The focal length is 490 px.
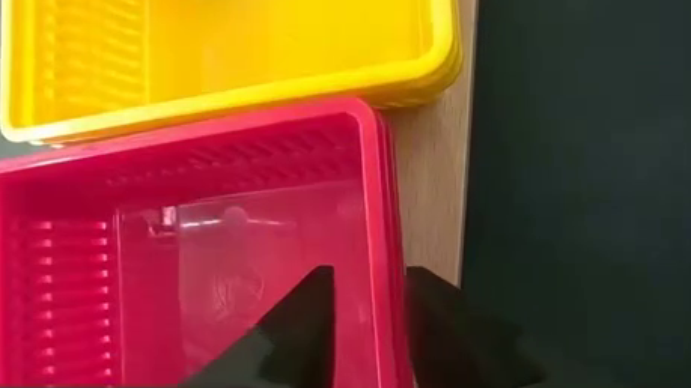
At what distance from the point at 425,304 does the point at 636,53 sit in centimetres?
25.6

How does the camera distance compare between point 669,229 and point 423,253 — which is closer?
point 423,253

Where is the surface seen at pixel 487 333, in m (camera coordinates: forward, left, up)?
(0.073, -0.021, -0.021)

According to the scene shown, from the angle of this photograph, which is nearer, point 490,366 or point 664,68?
point 490,366

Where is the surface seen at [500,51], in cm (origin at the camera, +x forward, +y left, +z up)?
(29.8, -9.3, 8.6)

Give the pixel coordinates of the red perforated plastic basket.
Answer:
(179,287)

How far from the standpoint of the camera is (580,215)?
0.279 metres

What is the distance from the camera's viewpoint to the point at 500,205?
0.294m

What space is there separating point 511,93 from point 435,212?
0.139 m

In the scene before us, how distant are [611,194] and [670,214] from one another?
3.0 centimetres

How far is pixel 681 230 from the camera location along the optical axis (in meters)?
0.264

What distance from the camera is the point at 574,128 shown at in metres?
0.283

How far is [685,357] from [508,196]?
0.123m

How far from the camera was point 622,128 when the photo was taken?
0.275 metres

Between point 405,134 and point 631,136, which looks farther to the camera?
point 631,136

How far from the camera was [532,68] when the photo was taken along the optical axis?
0.292m

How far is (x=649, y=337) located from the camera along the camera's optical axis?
265mm

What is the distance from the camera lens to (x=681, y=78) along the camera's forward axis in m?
0.268
